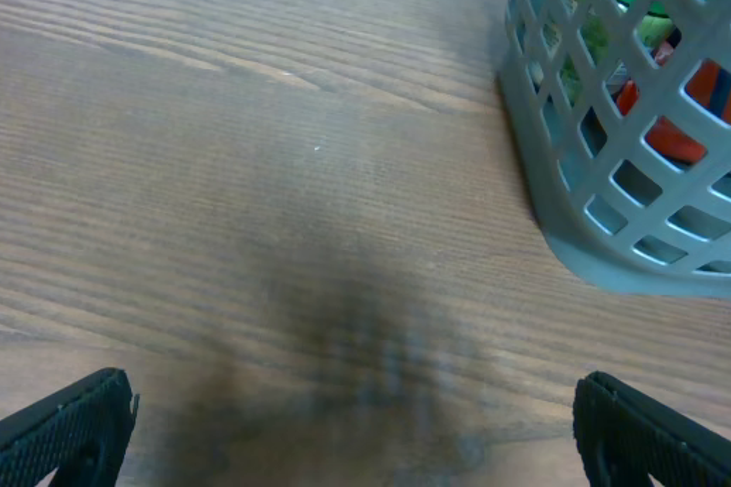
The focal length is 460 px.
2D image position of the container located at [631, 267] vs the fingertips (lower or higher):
higher
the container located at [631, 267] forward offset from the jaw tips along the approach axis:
11.4 cm
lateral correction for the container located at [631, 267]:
right
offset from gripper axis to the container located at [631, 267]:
right: 13.1 cm; down: 3.6 cm
